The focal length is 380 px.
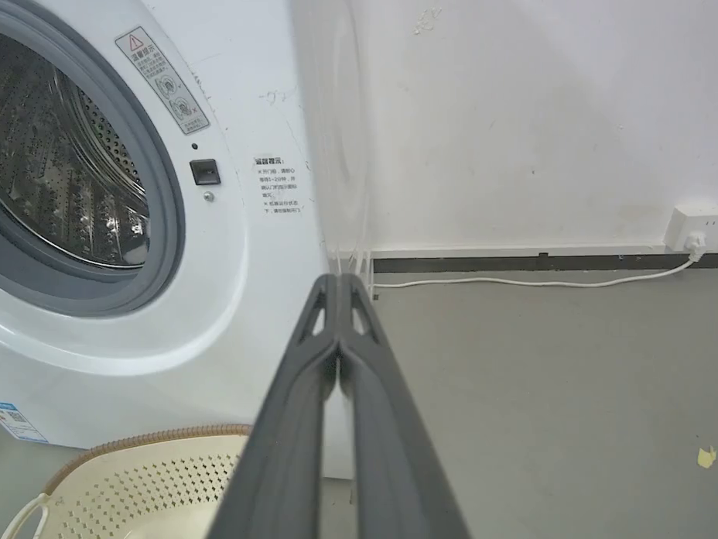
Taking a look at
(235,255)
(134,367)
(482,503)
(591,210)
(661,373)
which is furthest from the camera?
(591,210)

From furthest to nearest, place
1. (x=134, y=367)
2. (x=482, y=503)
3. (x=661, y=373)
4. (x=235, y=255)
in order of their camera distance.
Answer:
1. (x=661, y=373)
2. (x=482, y=503)
3. (x=134, y=367)
4. (x=235, y=255)

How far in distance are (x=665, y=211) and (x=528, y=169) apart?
31.9 centimetres

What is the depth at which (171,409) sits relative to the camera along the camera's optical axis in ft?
1.594

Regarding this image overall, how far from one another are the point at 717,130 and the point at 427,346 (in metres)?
0.701

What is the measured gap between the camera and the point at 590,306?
83.6cm

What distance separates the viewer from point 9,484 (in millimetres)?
571

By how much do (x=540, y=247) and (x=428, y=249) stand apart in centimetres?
25.0

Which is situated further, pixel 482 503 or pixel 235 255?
pixel 482 503

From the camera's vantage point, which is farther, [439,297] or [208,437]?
[439,297]

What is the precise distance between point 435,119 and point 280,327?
1.884 feet

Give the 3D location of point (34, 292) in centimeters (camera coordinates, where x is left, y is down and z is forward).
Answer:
(39.3, 2.8, 42.0)

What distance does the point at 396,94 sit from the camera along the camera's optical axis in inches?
29.14

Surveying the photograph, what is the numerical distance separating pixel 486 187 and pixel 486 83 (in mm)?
208

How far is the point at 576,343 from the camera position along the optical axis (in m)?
0.757

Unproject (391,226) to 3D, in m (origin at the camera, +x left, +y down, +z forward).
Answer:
(-0.073, -0.104, 0.898)

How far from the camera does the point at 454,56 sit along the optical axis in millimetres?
700

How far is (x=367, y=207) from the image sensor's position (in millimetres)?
775

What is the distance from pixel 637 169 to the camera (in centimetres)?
79.6

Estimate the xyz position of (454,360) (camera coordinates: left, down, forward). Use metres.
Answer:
(-0.181, 0.173, 0.745)

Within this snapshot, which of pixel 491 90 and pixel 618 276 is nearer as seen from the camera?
pixel 491 90

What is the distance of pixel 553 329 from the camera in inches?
31.08

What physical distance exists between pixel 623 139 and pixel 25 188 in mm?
1040
